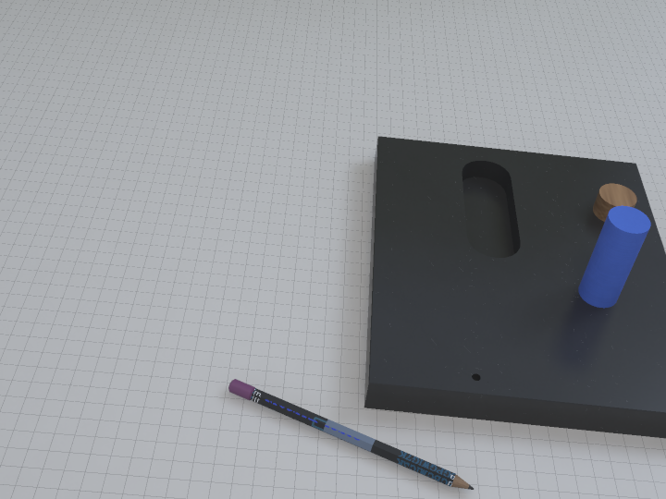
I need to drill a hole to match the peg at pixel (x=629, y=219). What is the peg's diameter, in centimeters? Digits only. 2.3
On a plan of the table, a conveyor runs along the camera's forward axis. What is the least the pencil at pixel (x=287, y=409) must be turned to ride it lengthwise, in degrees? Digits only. 70
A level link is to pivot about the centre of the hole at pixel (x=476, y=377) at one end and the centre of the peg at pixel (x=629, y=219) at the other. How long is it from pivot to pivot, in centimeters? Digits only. 10.4
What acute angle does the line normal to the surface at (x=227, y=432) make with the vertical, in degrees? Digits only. 0
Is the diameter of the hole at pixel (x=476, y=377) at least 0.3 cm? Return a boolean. True
